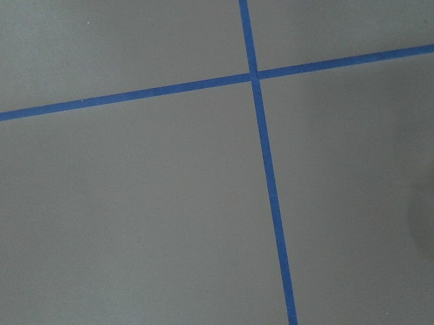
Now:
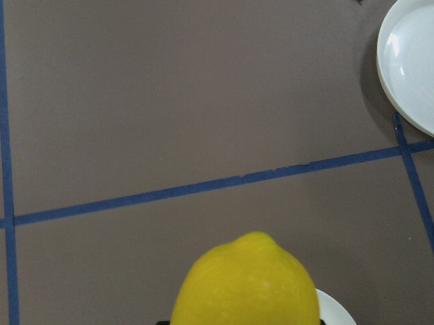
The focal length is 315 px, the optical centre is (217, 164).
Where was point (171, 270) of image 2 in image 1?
[399, 118]
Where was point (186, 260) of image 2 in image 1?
[411, 110]
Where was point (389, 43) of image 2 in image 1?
out of view
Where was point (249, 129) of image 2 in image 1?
out of view
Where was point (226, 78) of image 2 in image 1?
out of view
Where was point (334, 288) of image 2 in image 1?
out of view
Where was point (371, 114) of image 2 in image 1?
out of view
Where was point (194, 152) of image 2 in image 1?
[418, 17]
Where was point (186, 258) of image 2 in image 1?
[411, 109]
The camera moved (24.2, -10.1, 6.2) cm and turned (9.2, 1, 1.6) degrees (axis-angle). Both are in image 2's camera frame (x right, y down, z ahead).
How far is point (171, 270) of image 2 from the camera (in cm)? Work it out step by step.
Match in image 1: (399, 118)
Lens distortion: small
With the camera's turn undone = (399, 118) rotated by (-9.2, -1, -1.6) degrees = (389, 164)
Parallax in x = 389 - 171 = 218 px
Pixels from centre = 389 - 217 = 172 px
Depth = (focal length * move right - pixels from centre * move ahead) / parallax = (315 * 24.2 - 172 * 6.2) / 218 = (7623 - 1066.4) / 218 = 6556.6 / 218 = 30.1 cm
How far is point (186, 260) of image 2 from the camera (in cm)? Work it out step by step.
Match in image 1: (411, 110)
Lens distortion: small
With the camera's turn undone = (411, 110) rotated by (-9.2, -1, -1.6) degrees = (400, 156)
Parallax in x = 400 - 186 = 214 px
Pixels from centre = 400 - 217 = 183 px
Depth = (focal length * move right - pixels from centre * move ahead) / parallax = (315 * 24.2 - 183 * 6.2) / 214 = (7623 - 1134.6) / 214 = 6488.4 / 214 = 30.3 cm
